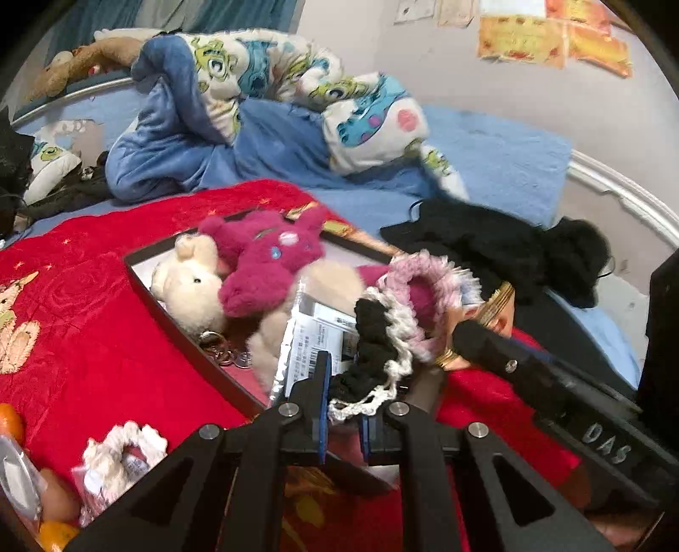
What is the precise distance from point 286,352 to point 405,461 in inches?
3.09

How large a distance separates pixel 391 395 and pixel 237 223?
211 millimetres

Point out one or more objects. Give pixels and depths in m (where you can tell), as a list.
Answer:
- red blanket [85,340]
- wrapper [119,454]
- black-and-white scrunchie [378,353]: 0.103 m
- magenta plush [263,259]
- cream plush bear [187,285]: 0.157 m
- pink scrunchie [420,272]: 0.176 m

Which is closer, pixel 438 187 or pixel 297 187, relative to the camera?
pixel 297 187

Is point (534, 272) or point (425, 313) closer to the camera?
point (425, 313)

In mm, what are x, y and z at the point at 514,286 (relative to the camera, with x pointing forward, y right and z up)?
(303, 242, 5)

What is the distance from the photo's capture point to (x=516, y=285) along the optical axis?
0.299m

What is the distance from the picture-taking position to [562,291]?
0.358 metres

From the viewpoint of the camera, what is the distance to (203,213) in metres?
0.425

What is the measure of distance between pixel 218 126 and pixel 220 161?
0.352 ft

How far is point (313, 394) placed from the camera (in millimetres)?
89

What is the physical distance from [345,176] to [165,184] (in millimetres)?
545

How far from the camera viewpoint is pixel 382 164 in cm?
76.1

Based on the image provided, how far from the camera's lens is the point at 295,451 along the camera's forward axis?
0.212 feet

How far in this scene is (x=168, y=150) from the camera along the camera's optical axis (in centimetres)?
51.3

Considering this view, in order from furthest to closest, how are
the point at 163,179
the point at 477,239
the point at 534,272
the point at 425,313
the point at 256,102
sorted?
the point at 256,102 > the point at 163,179 > the point at 477,239 > the point at 534,272 > the point at 425,313

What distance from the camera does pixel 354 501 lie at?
106 mm

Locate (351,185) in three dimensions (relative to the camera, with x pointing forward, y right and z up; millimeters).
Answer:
(778, 35, 333)
